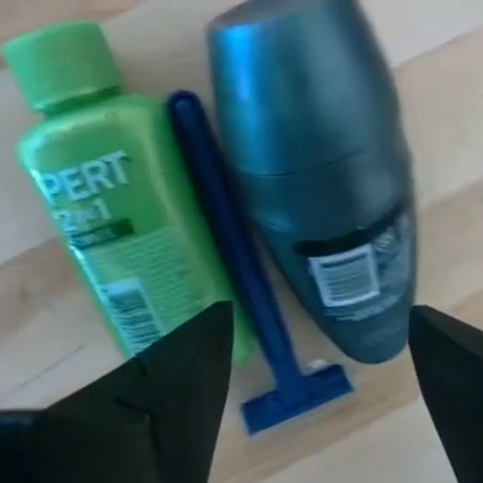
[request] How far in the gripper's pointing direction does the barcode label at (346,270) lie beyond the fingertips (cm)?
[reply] 0.8 cm in the pointing direction.
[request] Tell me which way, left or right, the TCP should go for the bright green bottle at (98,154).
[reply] Going by the photo, left.
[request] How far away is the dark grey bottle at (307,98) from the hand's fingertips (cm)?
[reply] 5.4 cm.
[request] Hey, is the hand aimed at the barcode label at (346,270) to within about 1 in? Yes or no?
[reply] Yes
